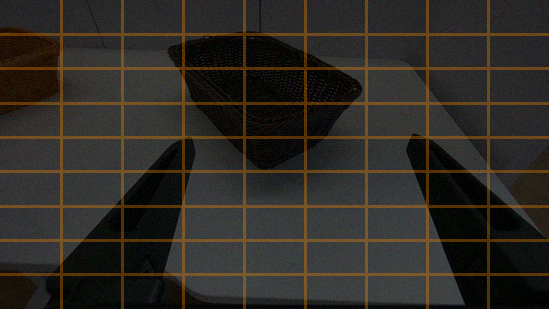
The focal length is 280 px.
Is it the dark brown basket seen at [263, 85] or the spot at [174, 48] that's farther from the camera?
the dark brown basket seen at [263, 85]
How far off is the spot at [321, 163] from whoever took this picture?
41.1 cm
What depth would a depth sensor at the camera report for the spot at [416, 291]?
27.2 cm
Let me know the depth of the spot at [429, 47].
65.0 cm
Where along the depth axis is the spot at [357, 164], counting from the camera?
41.1 cm
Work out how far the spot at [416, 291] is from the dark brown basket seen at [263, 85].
41.8 cm
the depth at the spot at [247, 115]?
33.1 cm
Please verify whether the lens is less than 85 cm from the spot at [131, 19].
yes
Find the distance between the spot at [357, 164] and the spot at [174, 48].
35.4 cm
